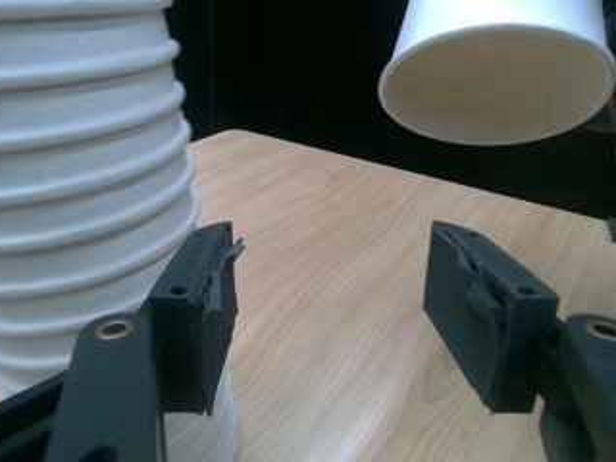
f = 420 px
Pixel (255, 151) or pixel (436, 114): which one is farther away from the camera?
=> For pixel (255, 151) versus pixel (436, 114), the deeper object is pixel (255, 151).
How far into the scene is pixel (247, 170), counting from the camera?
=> The z-distance from the camera to pixel (247, 170) is 20.8 inches.
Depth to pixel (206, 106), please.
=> The camera is separated from pixel (206, 106) by 58.9 inches.
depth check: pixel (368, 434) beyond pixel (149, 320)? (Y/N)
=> Y
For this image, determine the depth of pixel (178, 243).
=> Pixel (178, 243) appears at a camera distance of 5.3 inches.
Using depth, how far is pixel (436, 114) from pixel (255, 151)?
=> The distance of pixel (436, 114) from pixel (255, 151) is about 16.1 inches.
